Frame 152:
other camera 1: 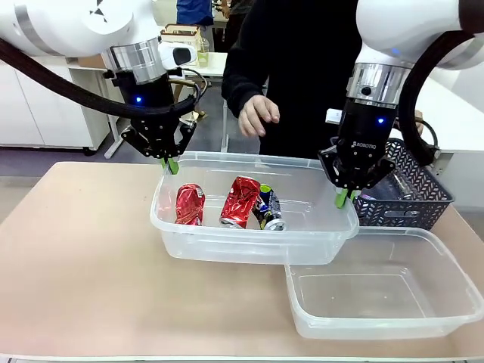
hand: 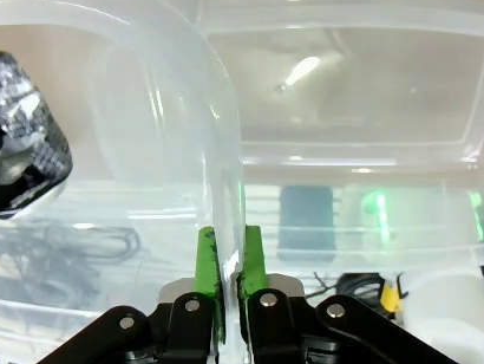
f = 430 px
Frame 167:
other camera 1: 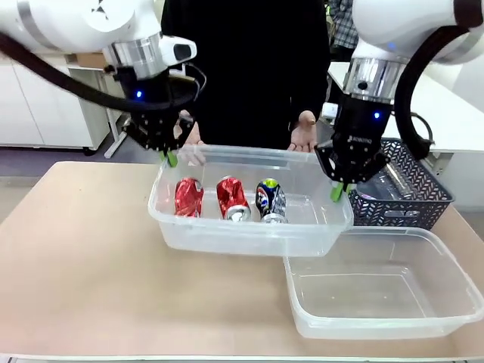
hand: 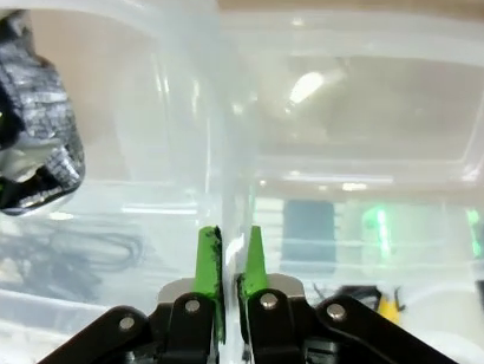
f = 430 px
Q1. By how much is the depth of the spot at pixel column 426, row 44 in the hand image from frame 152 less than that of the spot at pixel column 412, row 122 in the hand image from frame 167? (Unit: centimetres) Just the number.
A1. 5.6

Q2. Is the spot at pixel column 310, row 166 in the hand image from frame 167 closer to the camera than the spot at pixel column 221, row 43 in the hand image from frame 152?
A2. no

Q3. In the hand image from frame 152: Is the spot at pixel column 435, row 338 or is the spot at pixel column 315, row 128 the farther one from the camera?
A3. spot at pixel column 435, row 338

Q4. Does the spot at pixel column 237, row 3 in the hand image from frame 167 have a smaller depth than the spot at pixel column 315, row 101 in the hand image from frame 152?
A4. yes

